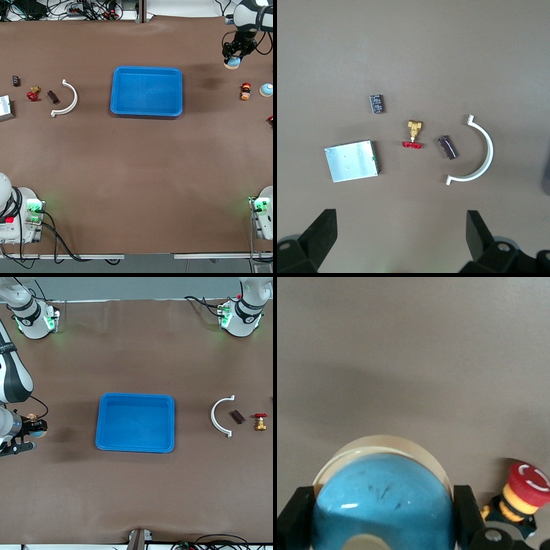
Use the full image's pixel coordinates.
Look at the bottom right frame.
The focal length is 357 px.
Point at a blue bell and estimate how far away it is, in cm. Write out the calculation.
Pixel: (379, 517)
Edge pixels: (313, 512), (454, 512)
Apparent size = 454 - 313 = 141 px
True size ~ 5.3 cm
Depth = focal length * true size / apparent size = 357 * 5.3 / 141 = 13.4 cm
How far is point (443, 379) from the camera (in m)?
0.275
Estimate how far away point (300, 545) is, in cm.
13.2
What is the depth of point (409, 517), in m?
0.125
